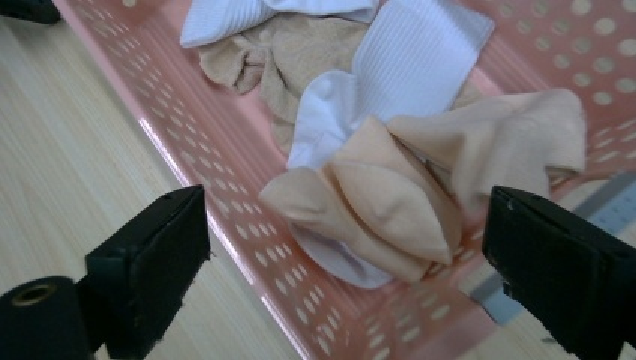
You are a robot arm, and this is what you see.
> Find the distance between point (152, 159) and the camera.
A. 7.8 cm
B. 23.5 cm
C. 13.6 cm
B
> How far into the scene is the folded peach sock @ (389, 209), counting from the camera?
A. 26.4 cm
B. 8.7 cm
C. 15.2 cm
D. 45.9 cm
C
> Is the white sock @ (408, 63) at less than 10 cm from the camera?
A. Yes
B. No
B
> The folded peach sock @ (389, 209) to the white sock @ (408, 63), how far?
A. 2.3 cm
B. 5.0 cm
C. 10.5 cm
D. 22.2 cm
C
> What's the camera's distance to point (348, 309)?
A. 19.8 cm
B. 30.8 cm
A
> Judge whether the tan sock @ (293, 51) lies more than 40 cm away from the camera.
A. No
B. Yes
A
